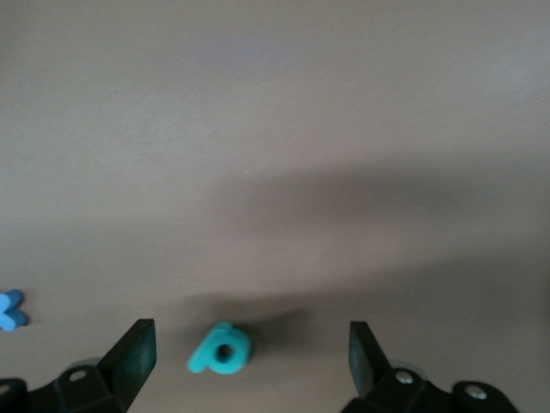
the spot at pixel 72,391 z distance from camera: 0.099m
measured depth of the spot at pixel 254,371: 0.190m
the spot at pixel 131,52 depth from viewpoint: 0.170m
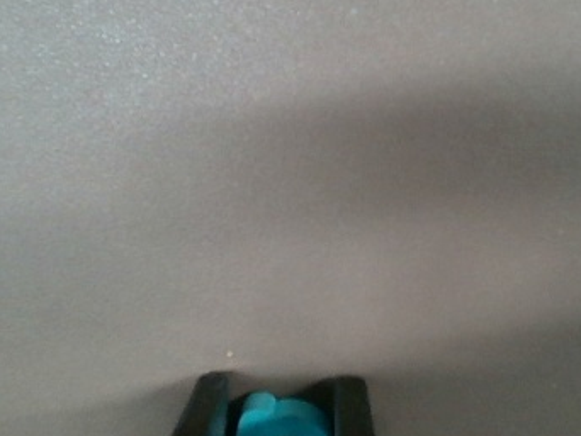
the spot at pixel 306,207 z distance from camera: 0.152m
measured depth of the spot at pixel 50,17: 0.150m
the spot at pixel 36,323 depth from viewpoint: 0.166m
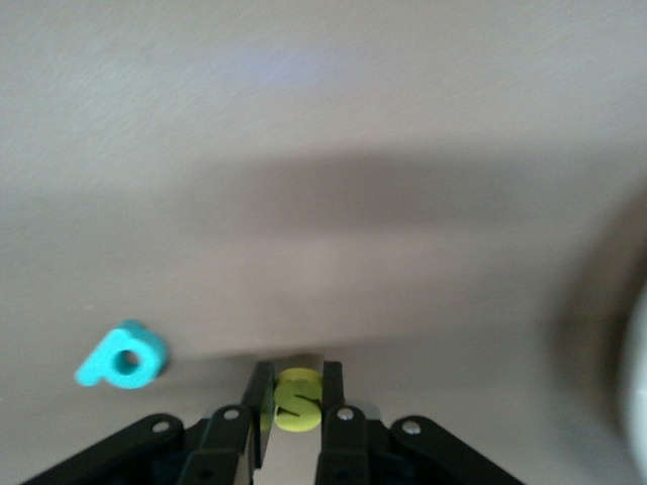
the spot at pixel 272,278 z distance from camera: 0.158m
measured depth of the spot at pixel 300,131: 0.144m
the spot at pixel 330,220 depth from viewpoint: 0.152m
